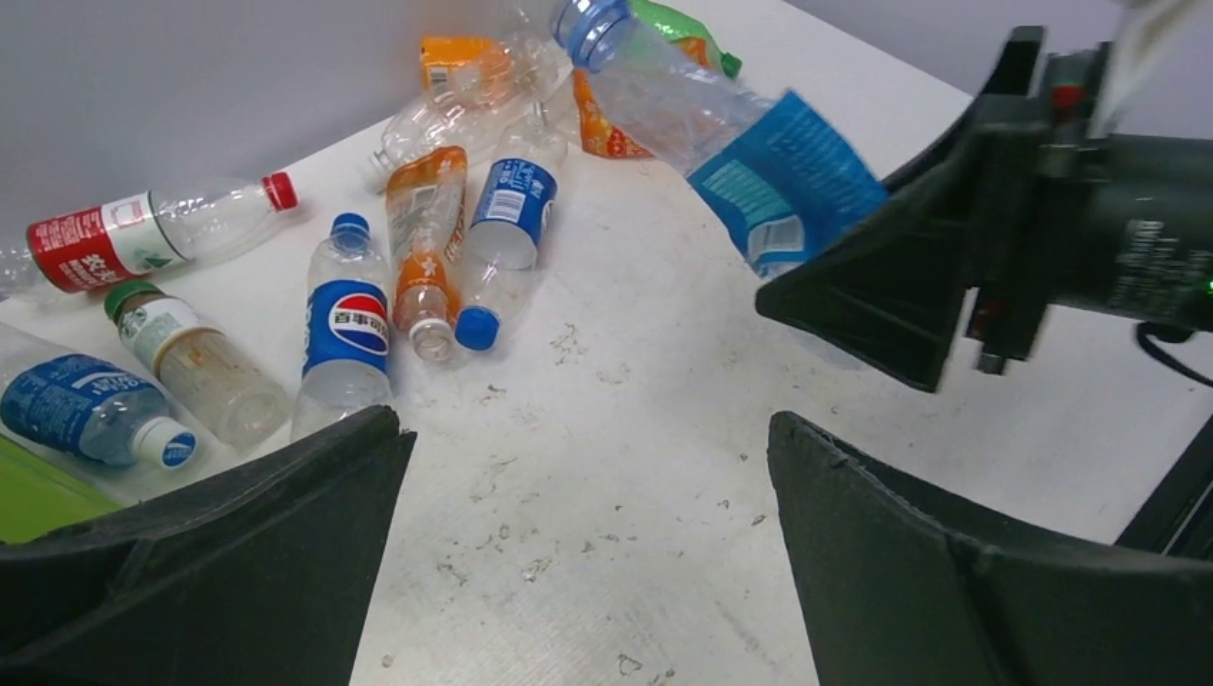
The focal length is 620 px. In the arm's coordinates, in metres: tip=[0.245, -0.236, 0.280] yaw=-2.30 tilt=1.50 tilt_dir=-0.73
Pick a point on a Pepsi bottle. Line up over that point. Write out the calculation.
Pepsi bottle: pixel (346, 386)
Where the gripper would land: (599, 637)
Offset right in the picture ≈ -0.171 m
Offset up in the picture ≈ 0.143 m
Picture right, in the arm's axes = (cos(yaw), sin(yaw)) = (cos(-2.30), sin(-2.30)) = (-0.666, -0.746)
Picture up, in the arm's axes = (-sin(yaw), cos(yaw)) = (0.746, -0.666)
Move = offset right * picture right + offset up * picture up = -0.171 * (-0.666, -0.746) + 0.143 * (0.746, -0.666) = (0.221, 0.032) m
Goal = tip + move = (0.245, -0.236) + (0.221, 0.032) = (0.466, -0.204) m
Distance to move = sqrt(0.221^2 + 0.032^2) = 0.223 m
Lined up before the move (within 0.02 m)? 0.223 >= 0.02, so no
